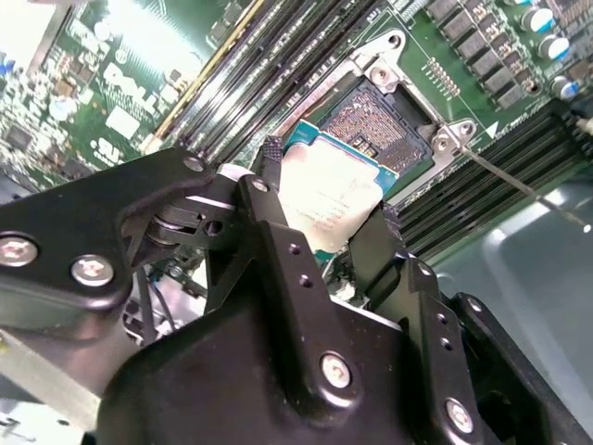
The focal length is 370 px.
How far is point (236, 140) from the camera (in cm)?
18.2
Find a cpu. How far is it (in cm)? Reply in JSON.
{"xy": [334, 198], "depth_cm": 14.6}
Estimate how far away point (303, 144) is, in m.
0.136
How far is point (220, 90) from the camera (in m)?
0.167
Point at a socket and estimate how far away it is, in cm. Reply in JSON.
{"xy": [380, 115], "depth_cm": 17.1}
